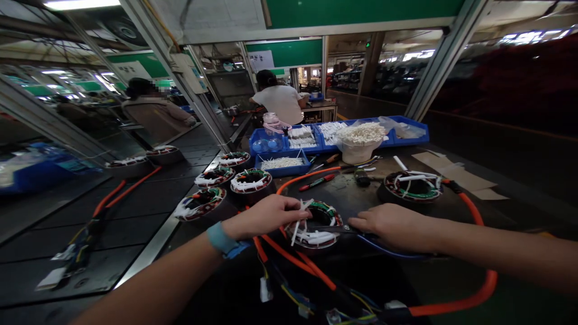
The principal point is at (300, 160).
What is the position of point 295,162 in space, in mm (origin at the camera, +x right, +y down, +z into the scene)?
(-19, 9, 582)

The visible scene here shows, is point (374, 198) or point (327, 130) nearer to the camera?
point (374, 198)

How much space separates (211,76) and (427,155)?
2.460 meters

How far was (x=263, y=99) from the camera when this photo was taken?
132.4cm

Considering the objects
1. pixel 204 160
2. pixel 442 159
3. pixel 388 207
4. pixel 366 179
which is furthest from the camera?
pixel 204 160

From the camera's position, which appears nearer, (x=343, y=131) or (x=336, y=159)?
(x=343, y=131)

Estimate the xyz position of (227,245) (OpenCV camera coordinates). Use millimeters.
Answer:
(-93, 143, 182)

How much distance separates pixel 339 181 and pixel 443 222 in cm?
29.4

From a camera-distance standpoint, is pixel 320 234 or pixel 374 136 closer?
pixel 320 234

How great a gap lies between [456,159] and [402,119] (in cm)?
34.5

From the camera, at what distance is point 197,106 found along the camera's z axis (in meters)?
0.533

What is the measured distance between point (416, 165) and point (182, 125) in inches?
74.34

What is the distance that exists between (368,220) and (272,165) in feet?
1.357

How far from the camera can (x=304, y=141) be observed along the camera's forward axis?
701mm

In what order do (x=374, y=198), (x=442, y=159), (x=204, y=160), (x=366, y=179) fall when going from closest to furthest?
(x=374, y=198) → (x=366, y=179) → (x=442, y=159) → (x=204, y=160)

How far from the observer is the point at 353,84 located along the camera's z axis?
5751 millimetres

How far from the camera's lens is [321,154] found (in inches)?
25.37

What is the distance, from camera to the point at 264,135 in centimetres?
76.4

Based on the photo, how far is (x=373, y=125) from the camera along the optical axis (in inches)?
17.62

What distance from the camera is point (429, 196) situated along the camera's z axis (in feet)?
1.043

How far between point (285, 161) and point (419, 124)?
648 mm

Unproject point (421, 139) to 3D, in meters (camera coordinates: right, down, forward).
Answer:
(0.545, -0.128, 0.635)

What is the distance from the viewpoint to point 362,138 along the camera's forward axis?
46.6cm
